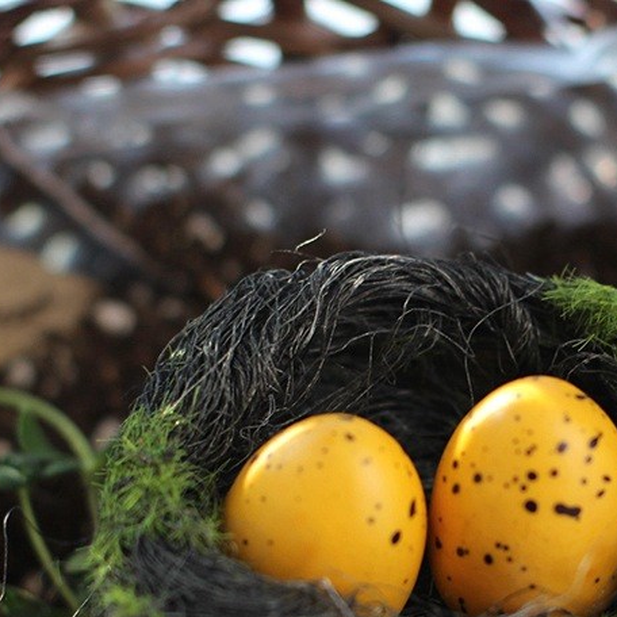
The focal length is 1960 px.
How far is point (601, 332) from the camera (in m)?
0.224
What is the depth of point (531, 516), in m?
0.209
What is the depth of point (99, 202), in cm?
31.7
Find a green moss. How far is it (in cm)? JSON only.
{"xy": [148, 512], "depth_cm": 20.5}
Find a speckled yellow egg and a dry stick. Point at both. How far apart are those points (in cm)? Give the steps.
Speckled yellow egg: pixel (532, 504), depth ≈ 20.9 cm
Dry stick: pixel (73, 204), depth ≈ 31.7 cm
Difference in the image plane ≈ 8.4 cm
Depth difference = 31.7 - 20.9 = 10.8 cm
Distance = √(difference in the image plane² + depth difference²) = √(8.4² + 10.8²) = 13.7 cm
